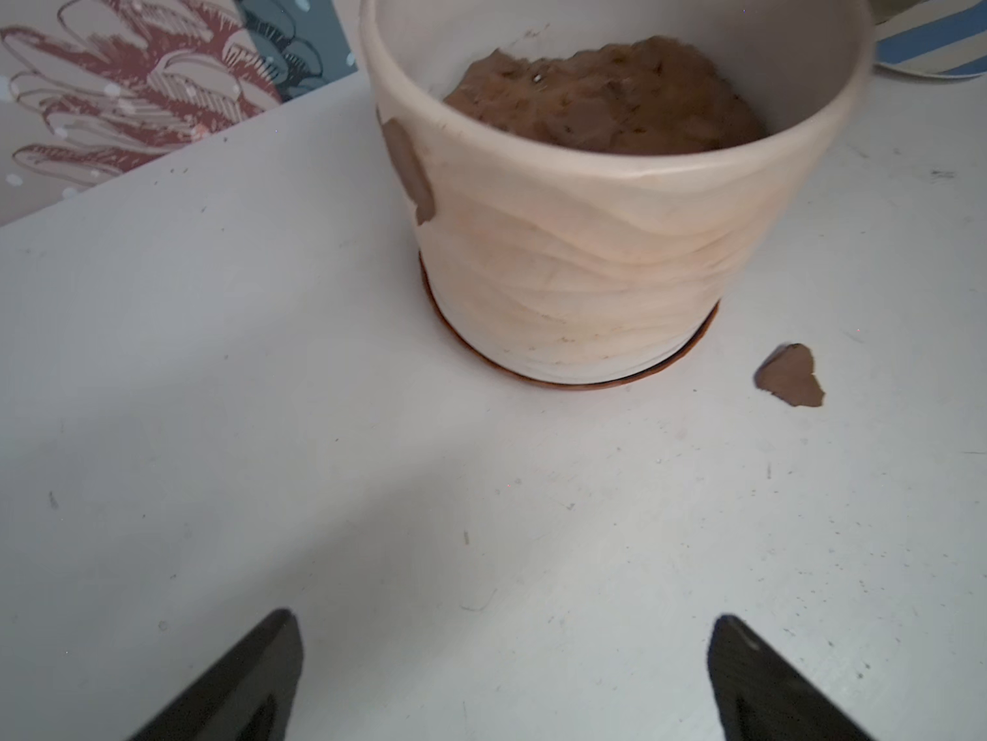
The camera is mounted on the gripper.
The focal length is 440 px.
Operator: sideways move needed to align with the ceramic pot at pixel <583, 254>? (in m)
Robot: right by 0.027
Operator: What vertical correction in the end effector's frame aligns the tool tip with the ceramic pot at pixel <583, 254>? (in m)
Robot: up by 0.055
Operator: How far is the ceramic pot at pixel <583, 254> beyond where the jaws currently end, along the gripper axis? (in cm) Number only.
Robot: 9.9
